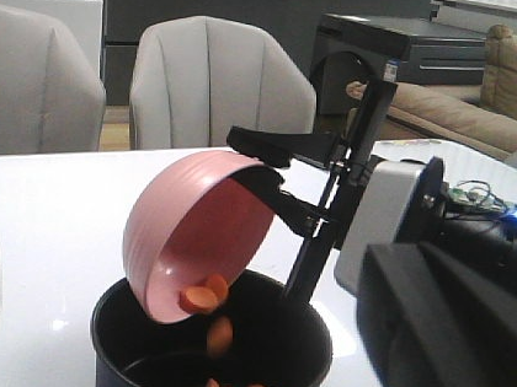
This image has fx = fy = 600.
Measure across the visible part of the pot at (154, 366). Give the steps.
Physical size ≈ 15.2 cm
Edge pixels: (96, 366), (329, 363)
Apparent size = √((329 − 96)² + (366 − 363)²) = 233 px
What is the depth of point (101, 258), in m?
0.675
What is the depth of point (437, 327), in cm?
8.4
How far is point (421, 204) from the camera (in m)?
0.329
